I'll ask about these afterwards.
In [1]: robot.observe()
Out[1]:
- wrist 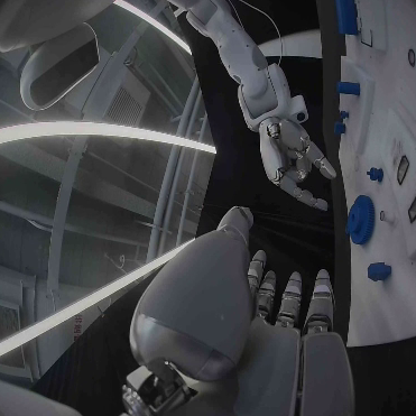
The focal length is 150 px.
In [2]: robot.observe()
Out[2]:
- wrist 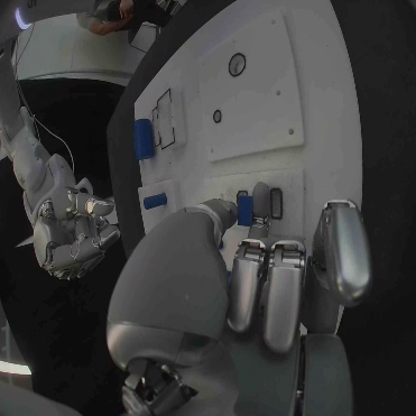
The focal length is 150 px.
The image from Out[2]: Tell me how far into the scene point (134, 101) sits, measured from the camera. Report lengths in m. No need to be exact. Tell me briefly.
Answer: Maybe 0.3 metres.
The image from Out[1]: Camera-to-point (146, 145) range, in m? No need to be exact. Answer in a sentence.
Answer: I'd estimate 2.5 metres.
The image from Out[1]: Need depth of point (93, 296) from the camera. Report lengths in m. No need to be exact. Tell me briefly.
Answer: Maybe 1.2 metres.
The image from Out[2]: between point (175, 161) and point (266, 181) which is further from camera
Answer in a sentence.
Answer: Point (175, 161) is the farther one.
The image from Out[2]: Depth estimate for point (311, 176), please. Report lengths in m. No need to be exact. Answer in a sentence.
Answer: It's roughly 0.1 metres from the lens.
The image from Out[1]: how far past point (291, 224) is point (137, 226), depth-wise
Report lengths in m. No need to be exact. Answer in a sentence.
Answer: Point (137, 226) sits 1.3 metres further back.
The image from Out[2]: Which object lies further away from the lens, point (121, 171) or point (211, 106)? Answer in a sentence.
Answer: Point (121, 171), it's more distant.
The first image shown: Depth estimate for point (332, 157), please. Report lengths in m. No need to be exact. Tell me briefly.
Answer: Looks like 0.4 metres.
